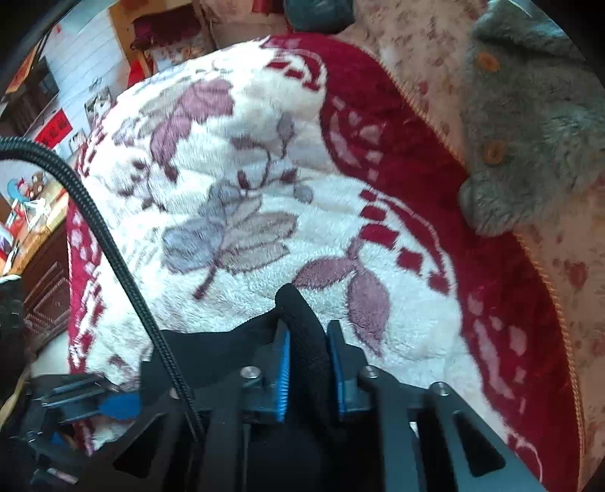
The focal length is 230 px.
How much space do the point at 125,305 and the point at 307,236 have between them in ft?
0.54

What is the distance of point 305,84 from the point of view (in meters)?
0.21

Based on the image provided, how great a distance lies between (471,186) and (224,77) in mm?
304

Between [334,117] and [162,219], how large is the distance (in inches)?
8.58

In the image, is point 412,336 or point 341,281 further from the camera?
point 341,281

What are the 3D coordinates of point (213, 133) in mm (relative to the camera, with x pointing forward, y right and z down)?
(203, -95, -140)

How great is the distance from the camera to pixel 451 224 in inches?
7.11

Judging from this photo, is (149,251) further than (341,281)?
Yes

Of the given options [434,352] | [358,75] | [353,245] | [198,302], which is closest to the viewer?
[434,352]

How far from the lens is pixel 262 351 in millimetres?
96

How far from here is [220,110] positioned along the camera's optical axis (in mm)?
199

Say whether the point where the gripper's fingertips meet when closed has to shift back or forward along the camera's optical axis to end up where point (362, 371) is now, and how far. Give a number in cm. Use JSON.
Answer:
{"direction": "back", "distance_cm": 5.0}

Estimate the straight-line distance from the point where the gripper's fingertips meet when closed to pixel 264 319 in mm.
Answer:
25

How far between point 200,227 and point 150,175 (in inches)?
3.95

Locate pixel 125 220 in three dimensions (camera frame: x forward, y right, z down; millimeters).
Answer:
(207, -205, -52)

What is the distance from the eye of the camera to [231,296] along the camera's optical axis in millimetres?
148

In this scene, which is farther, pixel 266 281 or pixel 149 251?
pixel 149 251

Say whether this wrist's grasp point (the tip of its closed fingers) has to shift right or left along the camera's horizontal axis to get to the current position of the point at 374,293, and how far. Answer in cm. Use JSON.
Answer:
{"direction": "right", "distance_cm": 4.5}

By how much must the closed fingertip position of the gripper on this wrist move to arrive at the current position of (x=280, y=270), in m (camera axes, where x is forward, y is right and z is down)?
(0.029, -0.017, -0.033)

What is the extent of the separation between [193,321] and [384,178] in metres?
0.22

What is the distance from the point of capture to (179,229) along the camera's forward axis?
19.9 centimetres

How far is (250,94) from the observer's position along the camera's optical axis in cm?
20.1

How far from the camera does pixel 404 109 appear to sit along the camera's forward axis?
216mm

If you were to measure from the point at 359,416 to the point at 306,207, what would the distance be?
17.5 centimetres

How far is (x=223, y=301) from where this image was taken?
0.15m

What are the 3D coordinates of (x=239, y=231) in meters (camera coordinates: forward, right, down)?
(0.190, -0.055, -0.030)

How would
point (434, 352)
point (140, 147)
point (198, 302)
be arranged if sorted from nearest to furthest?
1. point (434, 352)
2. point (198, 302)
3. point (140, 147)
